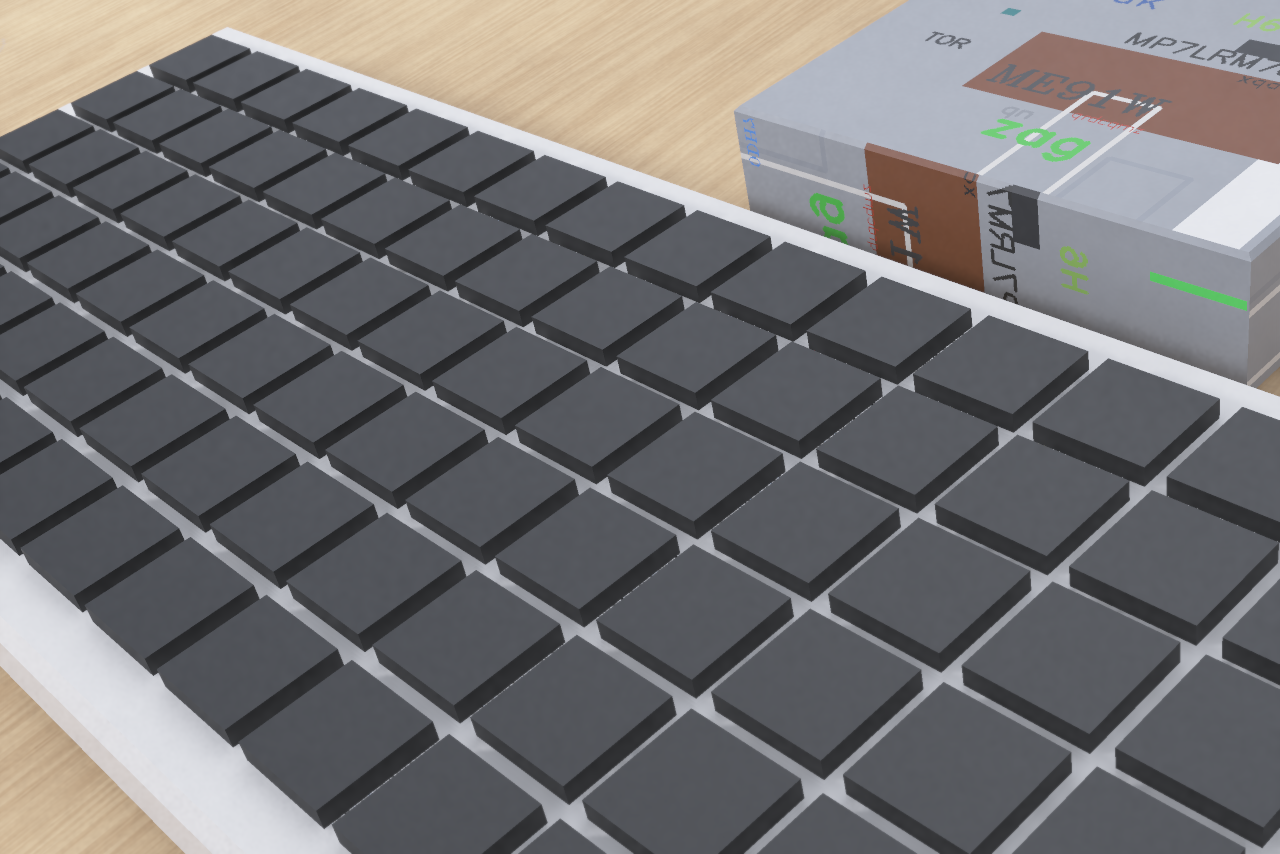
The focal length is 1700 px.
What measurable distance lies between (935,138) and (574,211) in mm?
59

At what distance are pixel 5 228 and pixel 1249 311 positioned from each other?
0.215 m

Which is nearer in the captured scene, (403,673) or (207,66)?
(403,673)

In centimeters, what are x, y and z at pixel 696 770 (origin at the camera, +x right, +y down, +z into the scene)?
(0.6, 3.5, 17.5)

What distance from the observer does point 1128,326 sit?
0.790ft

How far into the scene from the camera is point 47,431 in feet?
0.823

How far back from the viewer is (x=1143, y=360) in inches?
8.70

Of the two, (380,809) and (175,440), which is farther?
(175,440)

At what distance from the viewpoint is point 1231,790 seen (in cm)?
16.1

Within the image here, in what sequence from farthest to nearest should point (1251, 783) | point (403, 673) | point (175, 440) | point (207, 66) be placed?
point (207, 66) → point (175, 440) → point (403, 673) → point (1251, 783)

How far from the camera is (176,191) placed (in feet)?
1.012

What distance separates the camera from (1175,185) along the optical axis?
235mm

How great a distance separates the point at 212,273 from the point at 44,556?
7.5 centimetres

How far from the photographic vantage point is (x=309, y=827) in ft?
0.599

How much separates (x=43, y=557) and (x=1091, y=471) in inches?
5.34

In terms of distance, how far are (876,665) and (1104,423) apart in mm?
48

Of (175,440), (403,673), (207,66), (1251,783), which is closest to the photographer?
(1251,783)

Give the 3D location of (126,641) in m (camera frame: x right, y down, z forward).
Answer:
(-0.063, 0.026, 0.208)

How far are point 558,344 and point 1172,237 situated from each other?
0.087 meters

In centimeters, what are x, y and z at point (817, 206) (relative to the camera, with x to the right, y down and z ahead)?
(2.9, -3.6, 27.8)

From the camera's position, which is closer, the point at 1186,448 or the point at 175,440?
the point at 1186,448

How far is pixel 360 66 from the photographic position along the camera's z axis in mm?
383

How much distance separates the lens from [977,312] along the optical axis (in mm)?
237
